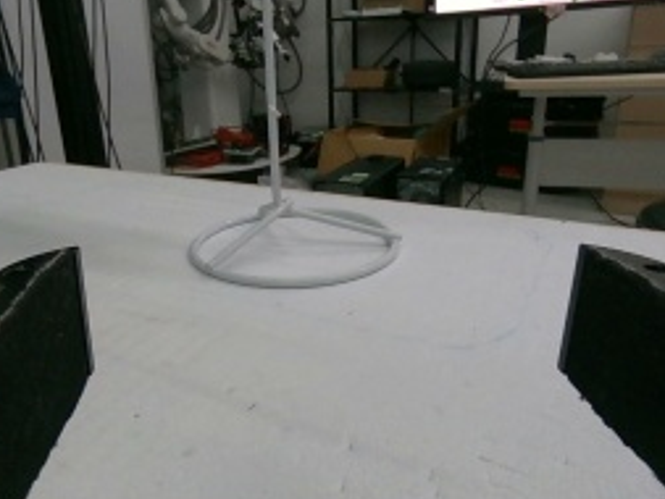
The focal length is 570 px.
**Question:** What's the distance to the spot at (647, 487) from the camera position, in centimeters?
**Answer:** I'd say 18.3 centimeters.

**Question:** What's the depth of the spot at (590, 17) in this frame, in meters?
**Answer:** 2.820 meters, roughly.

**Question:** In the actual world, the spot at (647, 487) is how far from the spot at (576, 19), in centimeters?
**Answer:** The distance is about 308.3 centimeters.

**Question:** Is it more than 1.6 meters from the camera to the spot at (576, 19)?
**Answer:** Yes.

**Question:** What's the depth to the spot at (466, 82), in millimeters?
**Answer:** 3109 millimeters.

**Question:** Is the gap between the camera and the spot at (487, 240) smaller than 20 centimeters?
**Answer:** No.

